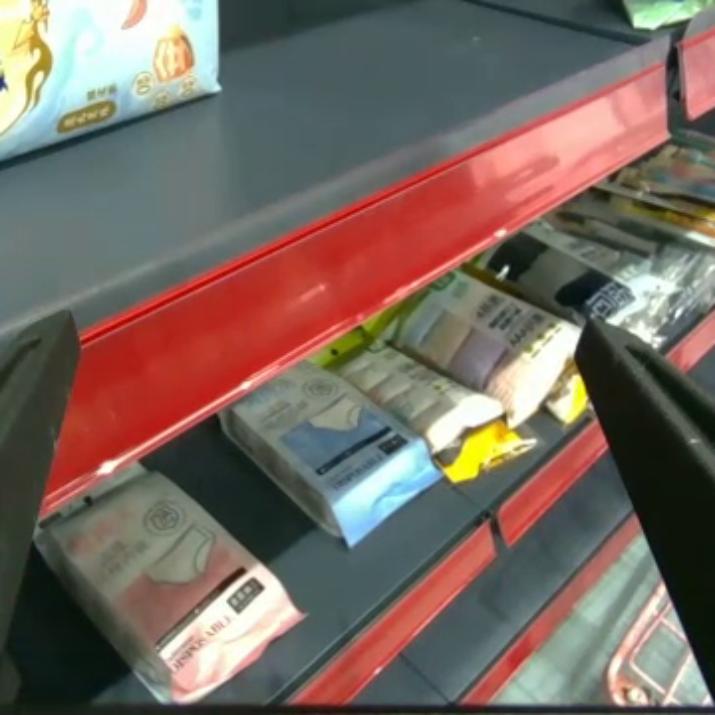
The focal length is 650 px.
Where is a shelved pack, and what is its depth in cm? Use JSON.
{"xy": [189, 606], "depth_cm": 50.7}
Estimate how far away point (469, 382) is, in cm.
68.8
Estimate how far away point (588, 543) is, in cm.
100.3
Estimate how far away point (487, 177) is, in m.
0.263
